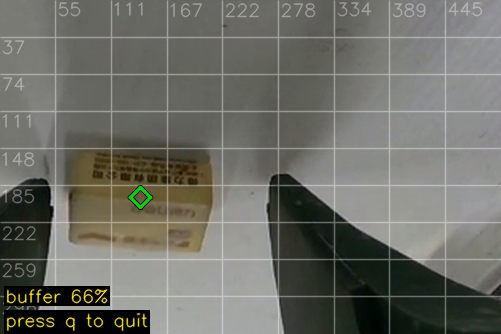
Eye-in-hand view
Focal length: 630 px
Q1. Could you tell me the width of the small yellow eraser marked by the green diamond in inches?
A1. 1.2 inches

